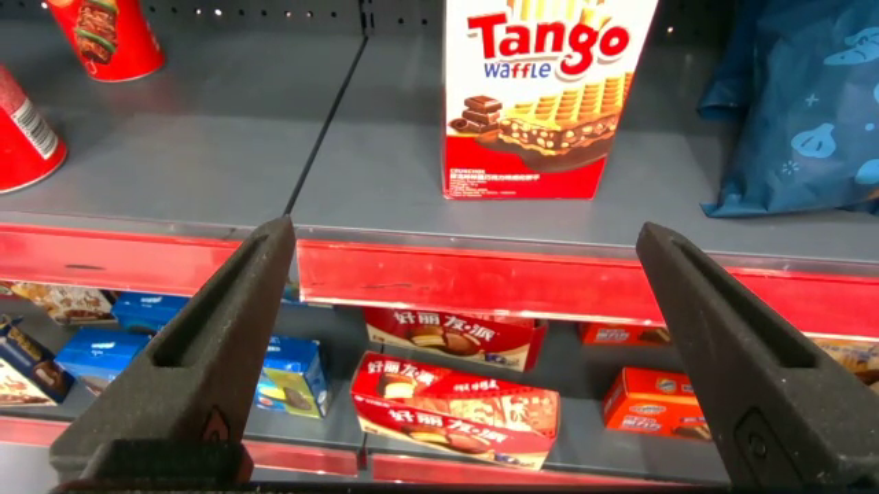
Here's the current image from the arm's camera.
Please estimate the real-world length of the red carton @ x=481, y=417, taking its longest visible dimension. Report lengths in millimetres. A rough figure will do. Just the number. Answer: 236
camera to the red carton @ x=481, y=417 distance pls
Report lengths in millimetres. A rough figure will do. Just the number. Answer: 506
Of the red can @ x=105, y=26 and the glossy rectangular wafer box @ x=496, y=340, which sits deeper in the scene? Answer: glossy rectangular wafer box
